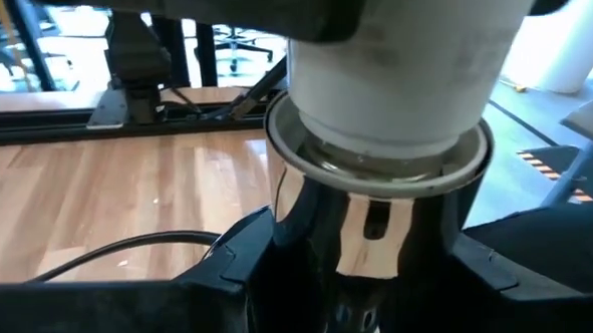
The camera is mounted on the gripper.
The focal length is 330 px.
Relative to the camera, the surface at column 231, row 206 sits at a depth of 44.9 centimeters.
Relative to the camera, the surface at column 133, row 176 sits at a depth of 47.9 centimeters.
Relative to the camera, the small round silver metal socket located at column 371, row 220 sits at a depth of 5.8 centimeters.
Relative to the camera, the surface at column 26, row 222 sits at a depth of 39.8 centimeters.
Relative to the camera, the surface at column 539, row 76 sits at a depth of 253.1 centimeters.
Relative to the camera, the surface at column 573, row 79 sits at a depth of 244.5 centimeters.
